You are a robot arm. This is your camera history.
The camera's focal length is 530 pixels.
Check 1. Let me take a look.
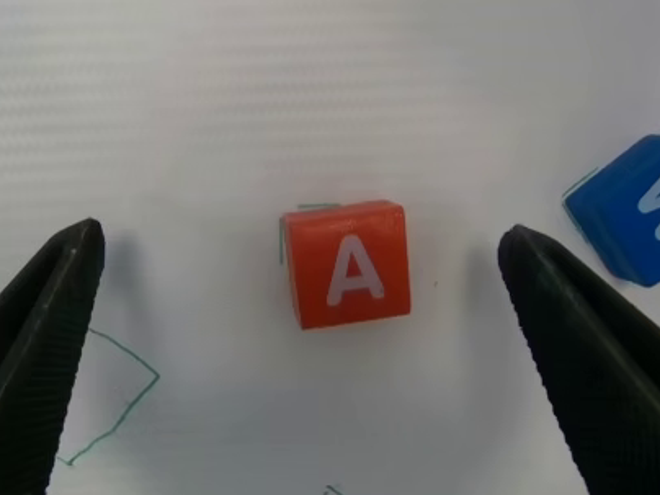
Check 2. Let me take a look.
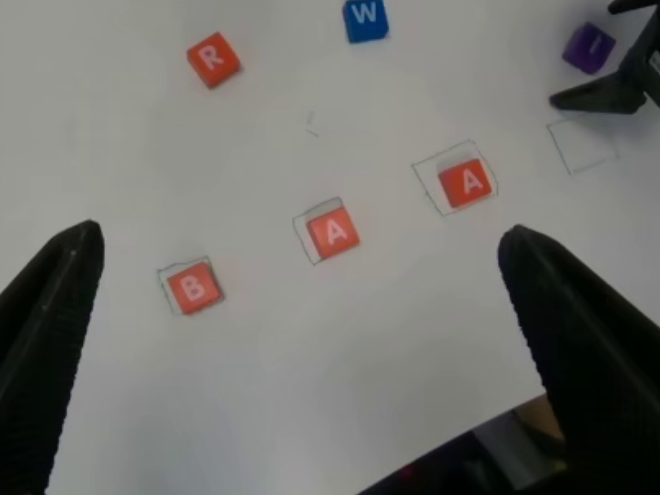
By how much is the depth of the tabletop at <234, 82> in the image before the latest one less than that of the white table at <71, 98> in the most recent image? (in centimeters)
27cm
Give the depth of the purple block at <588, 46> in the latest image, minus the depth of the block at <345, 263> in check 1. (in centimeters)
30cm
